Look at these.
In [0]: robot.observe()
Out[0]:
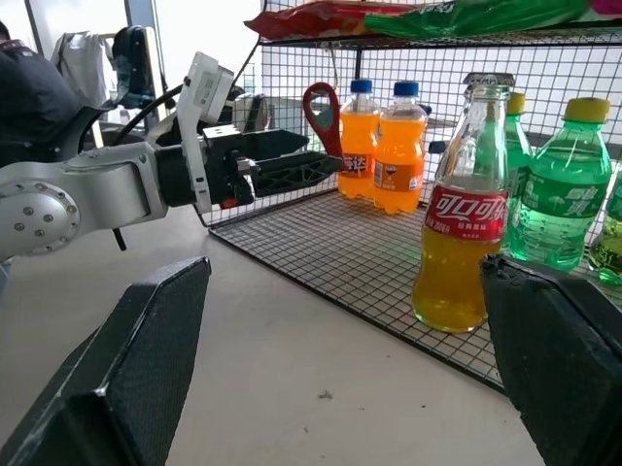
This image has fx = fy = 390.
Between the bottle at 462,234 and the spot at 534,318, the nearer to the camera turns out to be the spot at 534,318.
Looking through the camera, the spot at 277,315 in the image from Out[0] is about 30.6cm away.
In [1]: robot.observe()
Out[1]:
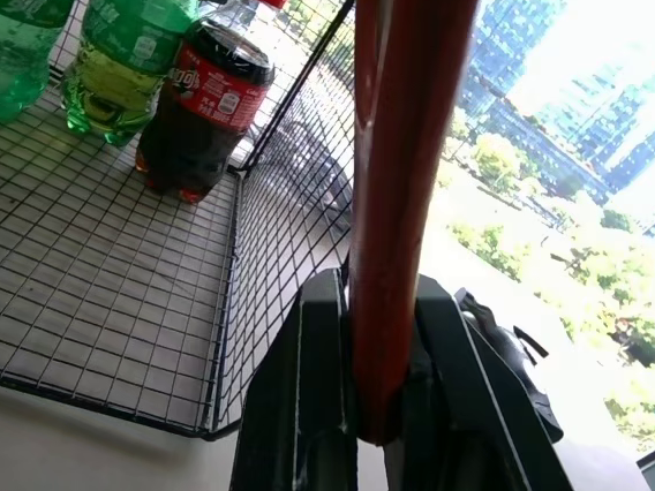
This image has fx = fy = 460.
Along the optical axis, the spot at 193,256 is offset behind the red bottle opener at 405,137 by 23.2cm.
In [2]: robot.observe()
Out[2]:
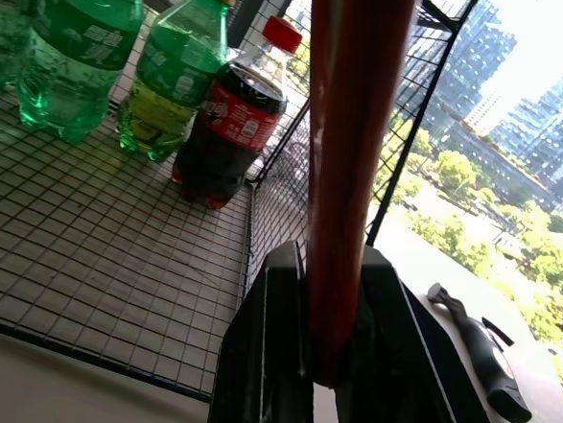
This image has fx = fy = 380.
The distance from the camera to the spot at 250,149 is 29.1cm.
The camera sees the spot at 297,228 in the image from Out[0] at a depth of 46.2cm.
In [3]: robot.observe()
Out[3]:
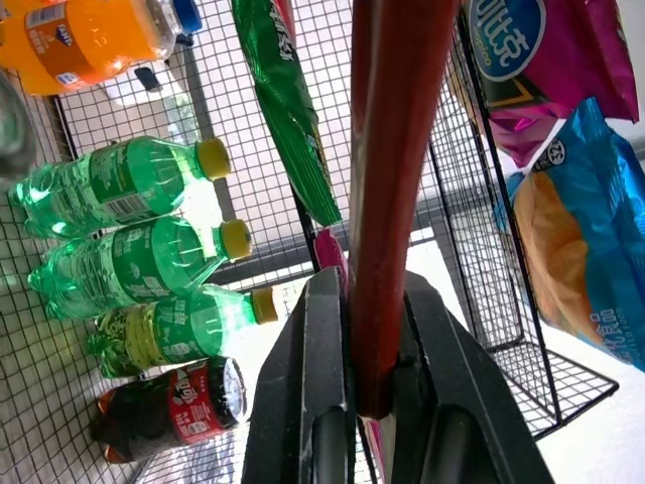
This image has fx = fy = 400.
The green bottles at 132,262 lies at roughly 28.8cm from the camera.
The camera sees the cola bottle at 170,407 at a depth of 31.2cm.
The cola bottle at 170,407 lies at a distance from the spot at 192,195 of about 17.0cm.
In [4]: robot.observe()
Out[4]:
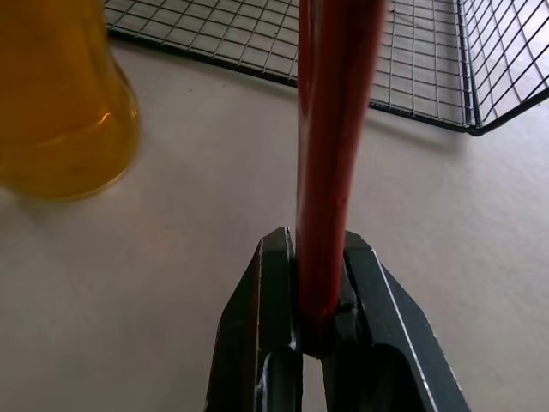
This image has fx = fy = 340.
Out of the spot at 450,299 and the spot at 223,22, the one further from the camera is the spot at 223,22.
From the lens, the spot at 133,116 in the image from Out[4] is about 14.3cm away.
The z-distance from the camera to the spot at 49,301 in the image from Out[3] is 29.8cm.
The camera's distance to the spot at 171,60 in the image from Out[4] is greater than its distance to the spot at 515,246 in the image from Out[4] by 2.3cm.
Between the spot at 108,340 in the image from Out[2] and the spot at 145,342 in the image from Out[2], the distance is 1.8cm.
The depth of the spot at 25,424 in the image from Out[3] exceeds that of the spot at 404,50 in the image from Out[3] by 20.8cm.
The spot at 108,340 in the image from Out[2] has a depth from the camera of 18.1cm.
